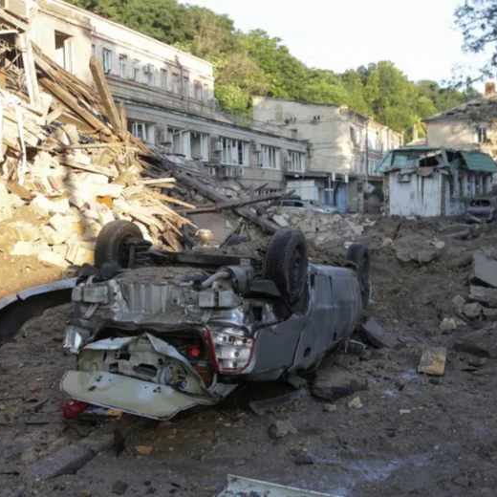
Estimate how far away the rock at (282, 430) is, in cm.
541.4
